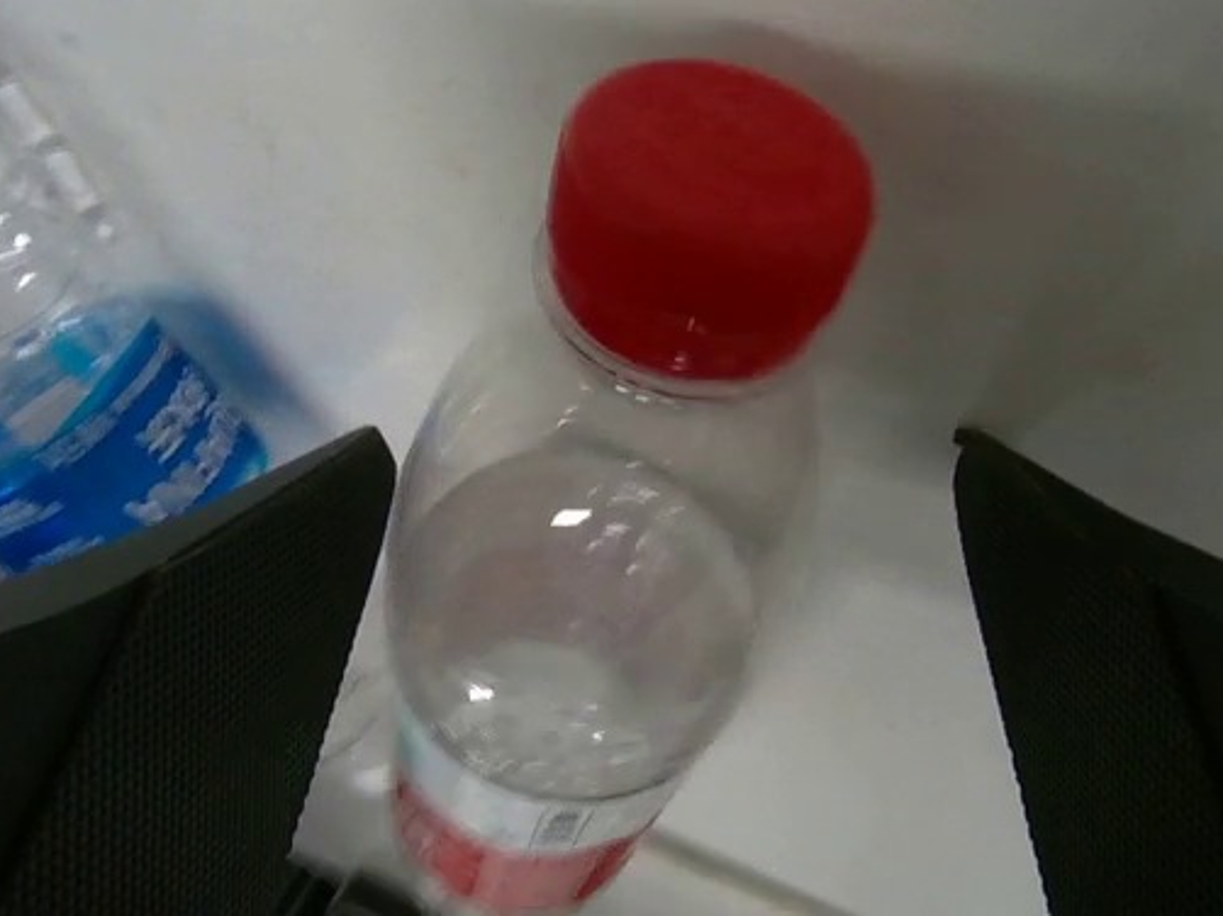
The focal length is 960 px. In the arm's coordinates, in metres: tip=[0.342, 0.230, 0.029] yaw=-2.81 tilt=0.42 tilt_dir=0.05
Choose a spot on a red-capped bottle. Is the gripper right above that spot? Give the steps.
Red-capped bottle: at (585, 588)
Where the gripper would land: (674, 451)
Gap right in the picture ≈ -0.003 m
Gap up in the picture ≈ -0.005 m
Picture right, in the arm's axes = (cos(yaw), sin(yaw)) = (cos(-2.81), sin(-2.81)) = (-0.946, -0.326)
Picture up, in the arm's axes = (-sin(yaw), cos(yaw)) = (0.326, -0.946)
Move = gap right · picture right + gap up · picture up = -0.003 · (-0.946, -0.326) + (-0.005) · (0.326, -0.946) = (0.001, 0.006) m
Goal = tip + move = (0.342, 0.230) + (0.001, 0.006) = (0.343, 0.236) m
Length of the move = √(0.001² + 0.006²) = 0.006 m
Lined up (within 0.02 m)? 0.006 < 0.02, so yes
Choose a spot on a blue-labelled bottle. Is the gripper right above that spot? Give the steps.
Blue-labelled bottle: at (84, 429)
Where the gripper would land: (674, 451)
Gap right in the picture ≈ -0.118 m
Gap up in the picture ≈ -0.025 m (measured parallel to the ground, though from here the point appears above the landing spot)
Picture right, in the arm's axes = (cos(yaw), sin(yaw)) = (cos(-2.81), sin(-2.81)) = (-0.946, -0.326)
Picture up, in the arm's axes = (-sin(yaw), cos(yaw)) = (0.326, -0.946)
Move = gap right · picture right + gap up · picture up = -0.118 · (-0.946, -0.326) + (-0.025) · (0.326, -0.946) = (0.103, 0.062) m
Goal = tip + move = (0.342, 0.230) + (0.103, 0.062) = (0.445, 0.292) m
Length of the move = √(0.103² + 0.062²) = 0.120 m
Lined up (within 0.02 m)? 0.120 ≥ 0.02, so no
